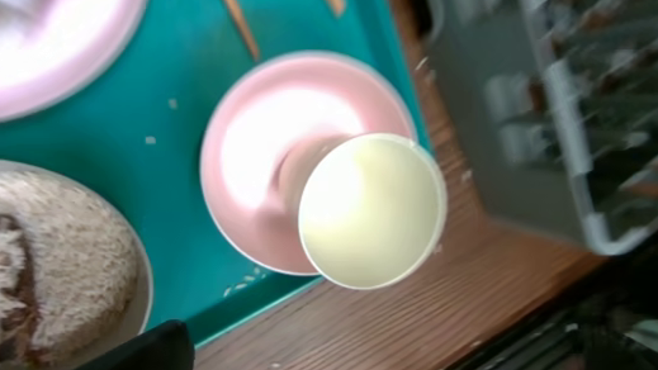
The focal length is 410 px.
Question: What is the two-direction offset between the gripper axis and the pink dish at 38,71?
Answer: 16.2 centimetres to the left and 4.2 centimetres up

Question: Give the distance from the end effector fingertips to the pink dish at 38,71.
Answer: about 20.8 centimetres

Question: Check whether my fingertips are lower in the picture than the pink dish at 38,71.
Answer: yes

